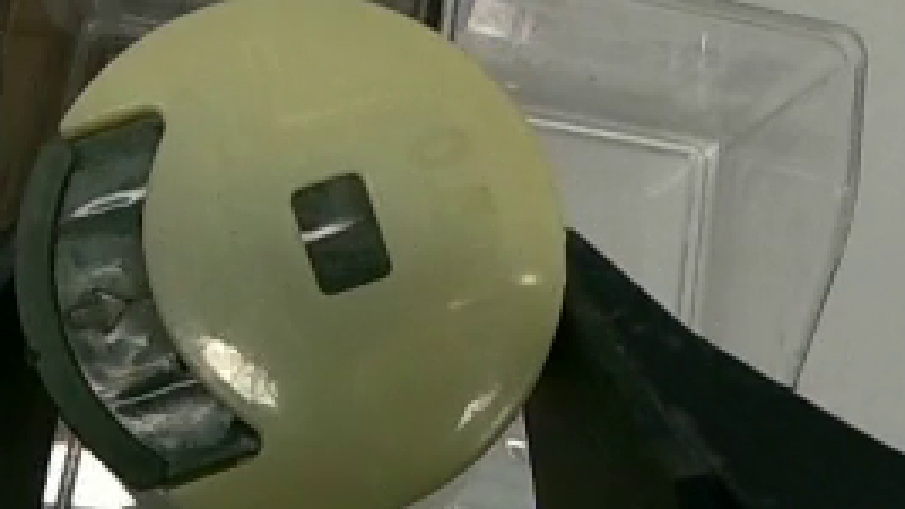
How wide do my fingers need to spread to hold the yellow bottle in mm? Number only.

47

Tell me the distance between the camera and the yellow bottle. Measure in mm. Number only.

115

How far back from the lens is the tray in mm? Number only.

317

